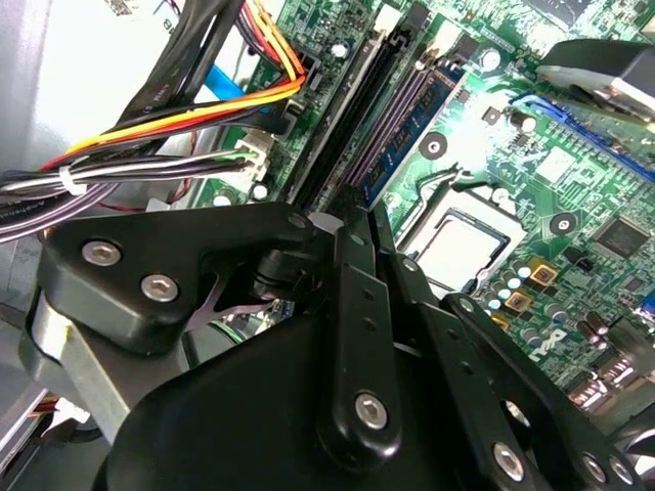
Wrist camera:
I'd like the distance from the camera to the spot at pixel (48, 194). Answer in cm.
12.7 centimeters
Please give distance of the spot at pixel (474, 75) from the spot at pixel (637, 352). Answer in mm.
168 millimeters
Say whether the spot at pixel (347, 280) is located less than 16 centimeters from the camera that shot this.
Yes
